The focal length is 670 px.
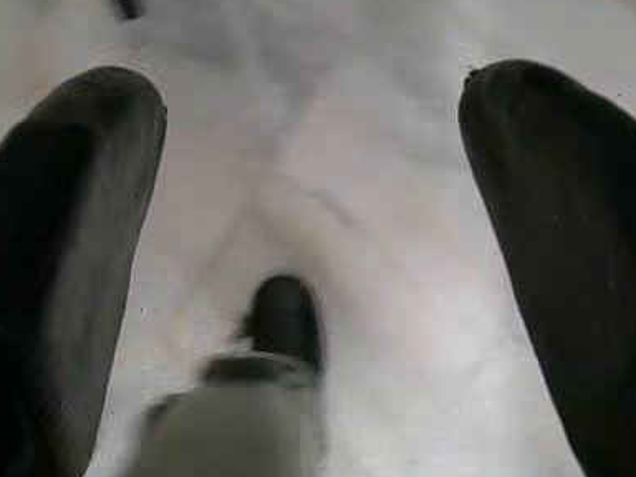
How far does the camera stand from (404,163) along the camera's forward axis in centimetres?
63.2

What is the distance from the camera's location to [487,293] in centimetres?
63.4

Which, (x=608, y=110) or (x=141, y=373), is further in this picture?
(x=141, y=373)

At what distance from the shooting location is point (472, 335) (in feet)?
2.087

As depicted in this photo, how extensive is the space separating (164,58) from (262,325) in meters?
0.271

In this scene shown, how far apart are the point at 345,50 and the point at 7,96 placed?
1.139 ft

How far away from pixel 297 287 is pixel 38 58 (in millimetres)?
347

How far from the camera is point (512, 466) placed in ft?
2.104

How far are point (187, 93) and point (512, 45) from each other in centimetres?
31.3

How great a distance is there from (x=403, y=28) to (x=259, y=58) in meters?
0.141

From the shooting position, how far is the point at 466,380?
63.9 cm

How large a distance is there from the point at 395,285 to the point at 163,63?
30.8 cm

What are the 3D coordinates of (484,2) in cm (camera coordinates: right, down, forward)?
(15.8, -22.3, 61.7)

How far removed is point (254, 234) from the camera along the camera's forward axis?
64.3 centimetres

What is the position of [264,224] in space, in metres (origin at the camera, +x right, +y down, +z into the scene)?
(-0.052, -0.014, 0.642)

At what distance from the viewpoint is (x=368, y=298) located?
0.641 meters

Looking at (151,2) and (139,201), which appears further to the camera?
(151,2)

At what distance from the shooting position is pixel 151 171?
99mm

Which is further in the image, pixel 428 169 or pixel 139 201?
pixel 428 169

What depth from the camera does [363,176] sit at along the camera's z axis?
63.5cm

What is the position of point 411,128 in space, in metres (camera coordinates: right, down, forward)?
(0.088, -0.105, 0.630)
